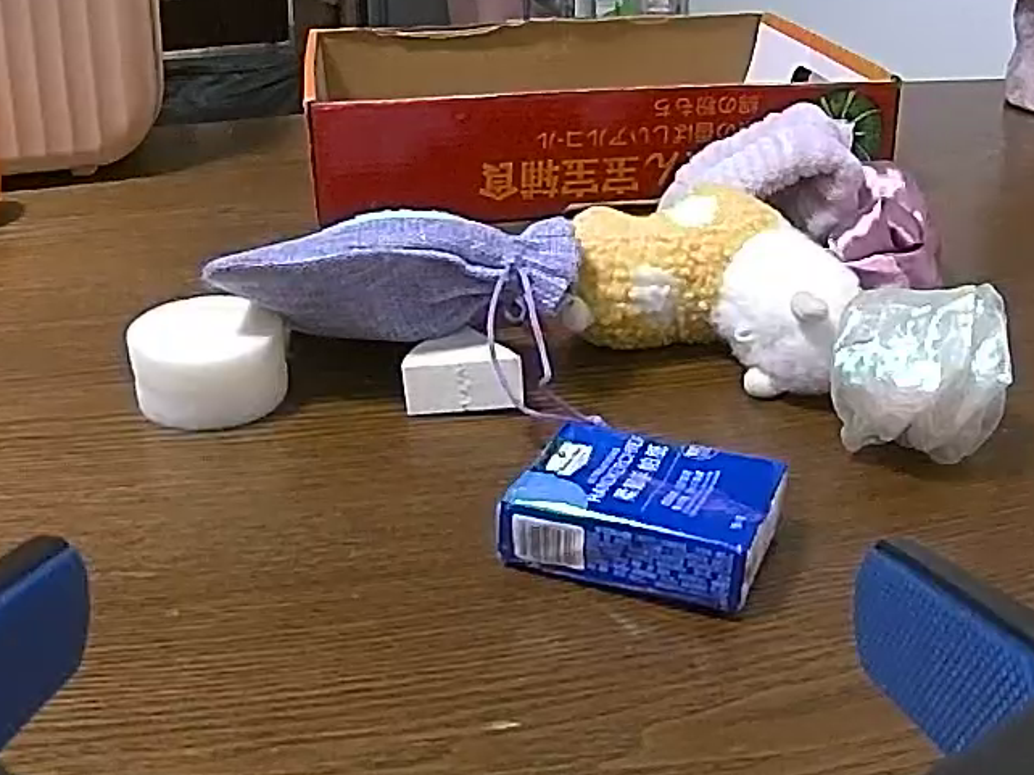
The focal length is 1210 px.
**Question:** If the photo were rotated 90 degrees counterclockwise, would the white round block near (x=208, y=358) appear above or below the blue tissue pack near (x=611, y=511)?
A) below
B) above
**Answer:** A

**Question:** If the photo were rotated 90 degrees counterclockwise, would the white round block near (x=208, y=358) appear below or above the blue tissue pack?
A) below
B) above
**Answer:** A

**Question:** If the photo were flipped upside down, which of the blue tissue pack or the white round block near (x=208, y=358) would end up nearer the bottom edge?
A) the blue tissue pack
B) the white round block
**Answer:** B

